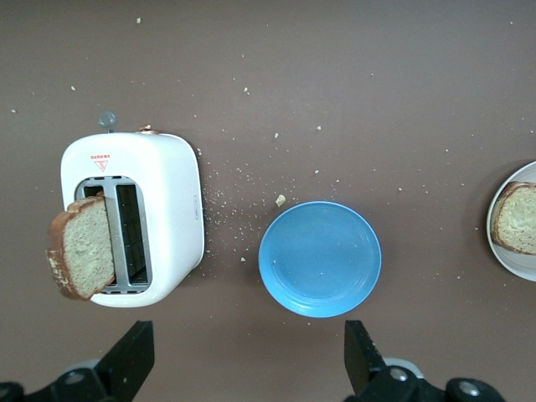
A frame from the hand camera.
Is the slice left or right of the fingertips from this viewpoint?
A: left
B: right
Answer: A
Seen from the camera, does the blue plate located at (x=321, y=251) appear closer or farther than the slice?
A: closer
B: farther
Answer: B
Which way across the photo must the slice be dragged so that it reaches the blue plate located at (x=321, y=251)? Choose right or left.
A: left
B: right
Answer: B
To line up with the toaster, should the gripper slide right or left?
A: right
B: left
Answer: B
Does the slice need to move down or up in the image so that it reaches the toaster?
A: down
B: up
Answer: B
